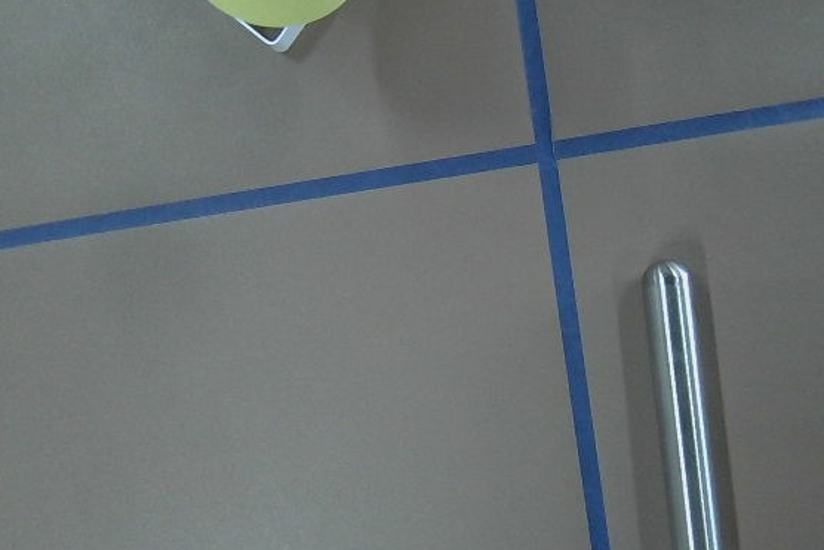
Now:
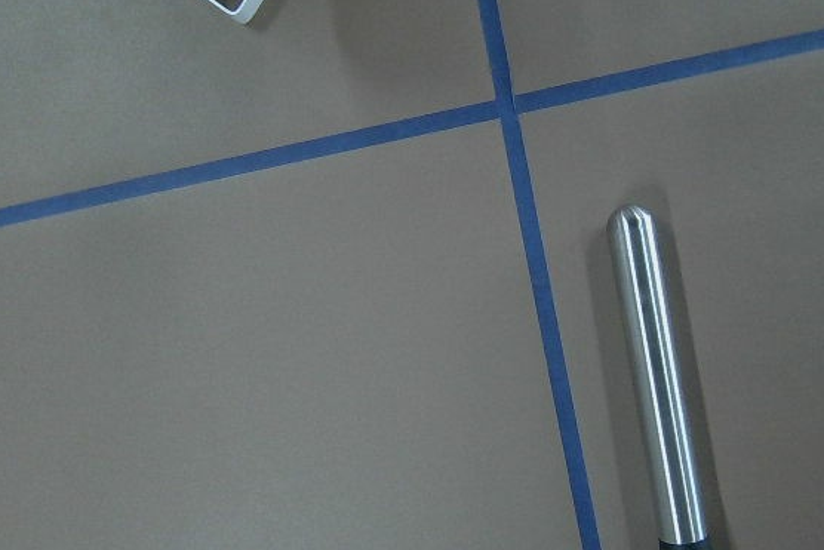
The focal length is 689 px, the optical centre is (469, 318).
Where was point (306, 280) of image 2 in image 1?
[332, 316]
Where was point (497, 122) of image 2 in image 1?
[534, 167]
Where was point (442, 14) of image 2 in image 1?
[485, 53]
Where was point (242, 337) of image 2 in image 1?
[265, 370]
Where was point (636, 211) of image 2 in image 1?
[673, 268]
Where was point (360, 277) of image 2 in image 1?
[388, 316]
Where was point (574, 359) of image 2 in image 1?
[600, 410]
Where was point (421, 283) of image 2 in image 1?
[449, 326]
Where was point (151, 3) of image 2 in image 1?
[187, 26]
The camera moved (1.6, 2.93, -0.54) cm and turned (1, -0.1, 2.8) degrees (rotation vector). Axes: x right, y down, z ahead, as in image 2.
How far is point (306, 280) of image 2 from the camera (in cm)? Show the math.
Same point in image 1: (332, 316)
Lens distortion: small
Without the rotation = (332, 316) rotated by (-1, 0.1, -2.8) degrees = (334, 335)
Disparity in y = 335 − 280 = 55 px
Pixels from centre = 335 − 318 = 17 px
Depth = (focal length × move down − pixels from centre × move ahead) / disparity = (689 × 2.93 − 17 × (-0.54)) / 55 = (2018.77 − (-9.18)) / 55 = 2027.95 / 55 = 36.9 cm
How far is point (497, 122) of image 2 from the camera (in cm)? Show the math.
Same point in image 1: (534, 167)
Lens distortion: small
Without the rotation = (534, 167) rotated by (-1, 0.1, -2.8) degrees = (528, 177)
Disparity in y = 177 − 122 = 55 px
Pixels from centre = 177 − 318 = -141 px
Depth = (focal length × move down − pixels from centre × move ahead) / disparity = (689 × 2.93 − (-141) × (-0.54)) / 55 = (2018.77 − 76.14) / 55 = 1942.63 / 55 = 35.3 cm
